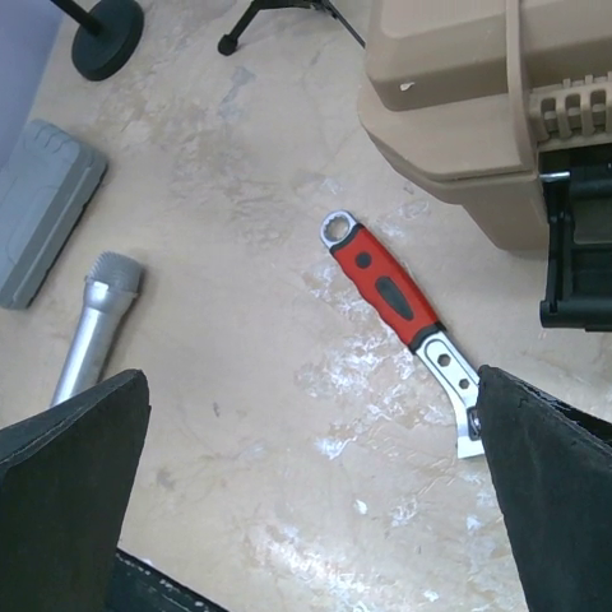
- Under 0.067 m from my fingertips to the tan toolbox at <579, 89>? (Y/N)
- N.
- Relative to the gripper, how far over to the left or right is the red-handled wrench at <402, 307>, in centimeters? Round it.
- Right by 6 cm.
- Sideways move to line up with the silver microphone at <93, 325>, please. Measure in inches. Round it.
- Left by 8 in.
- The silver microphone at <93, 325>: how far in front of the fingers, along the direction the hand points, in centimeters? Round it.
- 26 cm.
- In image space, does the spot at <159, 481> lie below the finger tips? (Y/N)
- Y.
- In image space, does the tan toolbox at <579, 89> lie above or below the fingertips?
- Above.
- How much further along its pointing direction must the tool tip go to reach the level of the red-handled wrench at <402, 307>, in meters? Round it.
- 0.19 m.
